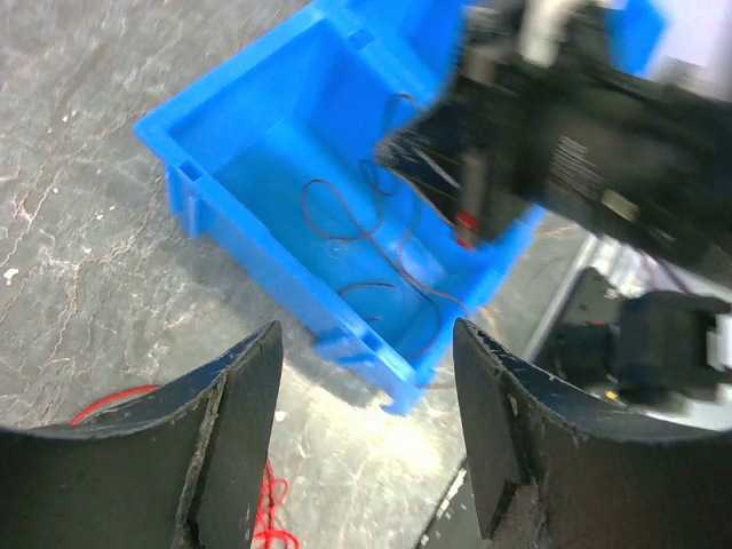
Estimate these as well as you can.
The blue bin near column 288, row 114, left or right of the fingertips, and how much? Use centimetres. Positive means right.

-6.7

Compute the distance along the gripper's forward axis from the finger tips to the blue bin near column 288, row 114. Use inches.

10.5

